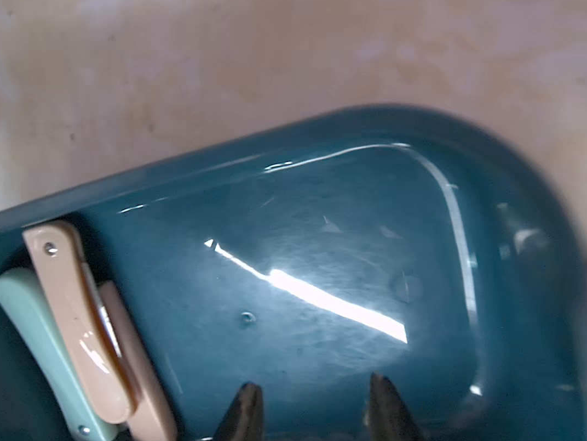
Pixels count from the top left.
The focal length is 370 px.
Please estimate how far the pink fruit knife at (74, 318) lies ahead of the gripper tips along its pointing axis.
6.5 cm
How far forward, along the gripper's axis, is the mint fruit knife at (45, 347) from the tips of the jaws?
6.4 cm
How far do the fingertips need to slide left or right to match up with the storage box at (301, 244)?
0.9 cm to the left
how far in front of the tool tip is the storage box, along the approach
7.7 cm
